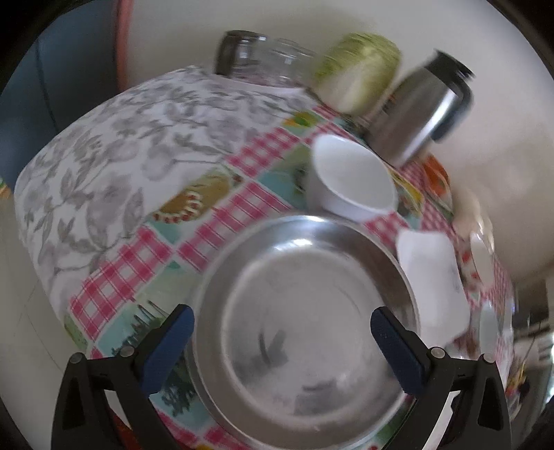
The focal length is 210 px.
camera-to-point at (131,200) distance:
7.6 in.
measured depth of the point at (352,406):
6.4 in.
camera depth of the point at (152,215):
7.7 in.
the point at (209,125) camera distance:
10.7 in.
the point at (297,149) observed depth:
11.7 in.
